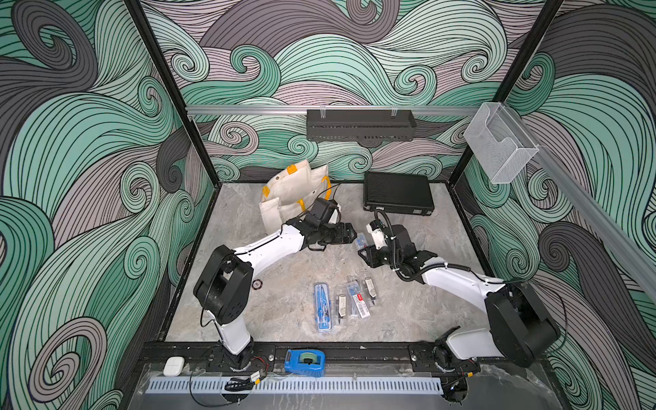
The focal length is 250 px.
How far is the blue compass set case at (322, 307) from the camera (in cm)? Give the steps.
Edges: (322, 282), (322, 332)
True size ≈ 16.2 cm
Size in pixels = 332 − 282 = 50 px
Distance = focal length × true size / size in pixels = 250 × 16.2 / 50 = 81.0 cm
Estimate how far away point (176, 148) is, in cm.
95.1
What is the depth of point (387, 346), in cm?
77.8
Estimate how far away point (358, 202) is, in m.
1.158
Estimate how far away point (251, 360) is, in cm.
73.3
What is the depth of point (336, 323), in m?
0.817
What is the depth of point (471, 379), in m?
0.712
